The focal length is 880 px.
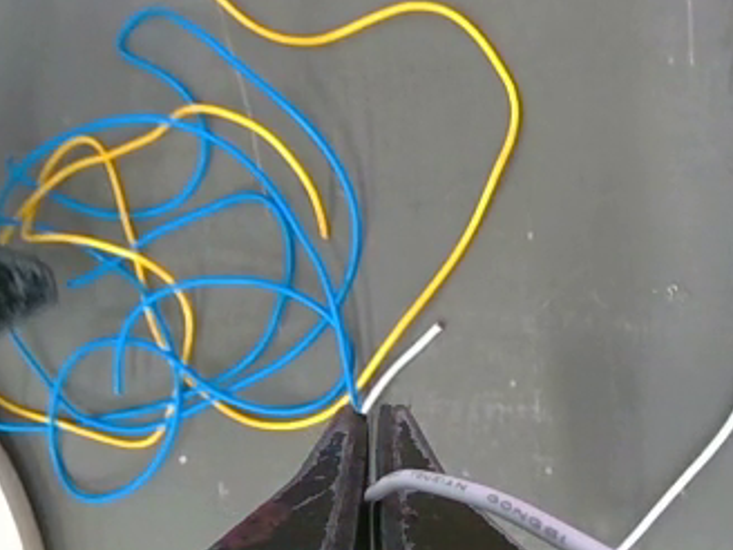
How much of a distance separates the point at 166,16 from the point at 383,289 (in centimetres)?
11.3

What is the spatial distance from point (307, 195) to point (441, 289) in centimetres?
4.9

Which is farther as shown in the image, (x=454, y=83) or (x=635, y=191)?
(x=454, y=83)

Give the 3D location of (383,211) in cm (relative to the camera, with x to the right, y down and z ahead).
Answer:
(0.5, -1.7, 24.3)

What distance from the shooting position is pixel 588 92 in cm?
21.9

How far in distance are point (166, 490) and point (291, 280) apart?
79mm

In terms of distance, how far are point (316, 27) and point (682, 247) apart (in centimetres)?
12.0

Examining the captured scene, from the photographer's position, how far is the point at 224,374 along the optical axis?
0.260m

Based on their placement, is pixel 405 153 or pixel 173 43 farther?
pixel 173 43

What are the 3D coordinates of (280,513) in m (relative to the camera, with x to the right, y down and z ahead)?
(-0.009, 0.026, 0.096)

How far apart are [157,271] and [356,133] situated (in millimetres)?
72

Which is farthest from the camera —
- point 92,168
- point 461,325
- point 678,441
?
point 92,168

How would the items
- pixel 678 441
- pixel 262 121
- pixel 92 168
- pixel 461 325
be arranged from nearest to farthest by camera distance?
pixel 678 441 < pixel 461 325 < pixel 262 121 < pixel 92 168

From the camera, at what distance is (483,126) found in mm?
231

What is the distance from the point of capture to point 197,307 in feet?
0.882

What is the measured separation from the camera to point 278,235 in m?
0.258

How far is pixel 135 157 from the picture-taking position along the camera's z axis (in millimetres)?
281

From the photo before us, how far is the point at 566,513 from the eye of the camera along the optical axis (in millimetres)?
218

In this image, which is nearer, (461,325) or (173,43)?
(461,325)

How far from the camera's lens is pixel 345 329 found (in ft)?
0.807

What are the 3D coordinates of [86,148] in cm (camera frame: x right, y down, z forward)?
(-9.1, -4.1, 28.9)

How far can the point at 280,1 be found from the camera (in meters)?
0.259

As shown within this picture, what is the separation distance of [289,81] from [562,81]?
0.263ft
